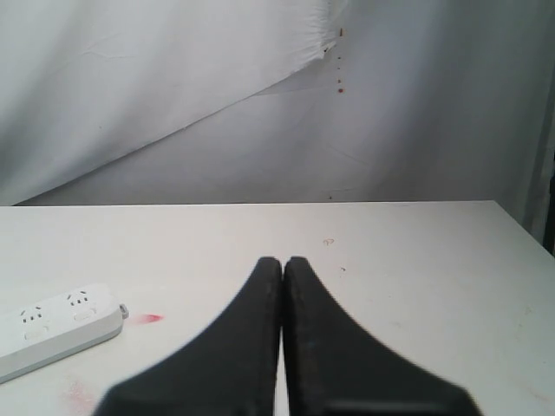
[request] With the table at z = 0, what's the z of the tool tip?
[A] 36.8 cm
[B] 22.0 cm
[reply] [B] 22.0 cm
